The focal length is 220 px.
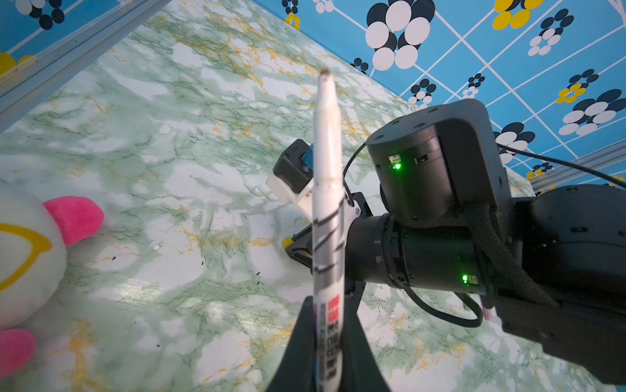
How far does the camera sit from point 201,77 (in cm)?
33.7

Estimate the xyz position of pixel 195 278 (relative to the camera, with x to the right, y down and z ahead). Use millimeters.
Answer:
(-133, 91, 227)

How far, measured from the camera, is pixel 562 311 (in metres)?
0.099

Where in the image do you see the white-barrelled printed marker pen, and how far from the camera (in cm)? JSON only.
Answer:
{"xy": [327, 210], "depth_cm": 6.2}

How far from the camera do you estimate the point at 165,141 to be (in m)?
0.272

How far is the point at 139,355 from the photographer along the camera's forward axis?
0.614 ft

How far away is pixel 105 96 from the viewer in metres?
0.264

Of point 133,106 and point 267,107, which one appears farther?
point 267,107

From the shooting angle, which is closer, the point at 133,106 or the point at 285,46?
the point at 133,106

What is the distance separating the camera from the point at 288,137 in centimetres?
36.2

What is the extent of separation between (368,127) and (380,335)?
0.353 meters

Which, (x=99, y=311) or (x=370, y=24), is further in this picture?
(x=370, y=24)

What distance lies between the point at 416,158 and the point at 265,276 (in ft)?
0.703

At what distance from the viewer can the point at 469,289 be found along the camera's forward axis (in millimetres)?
137

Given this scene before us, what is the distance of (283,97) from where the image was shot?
0.396m

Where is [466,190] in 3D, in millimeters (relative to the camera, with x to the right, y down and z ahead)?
(79, 3, 122)

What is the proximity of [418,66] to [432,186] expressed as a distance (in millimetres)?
558

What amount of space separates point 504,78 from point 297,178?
26.23 inches
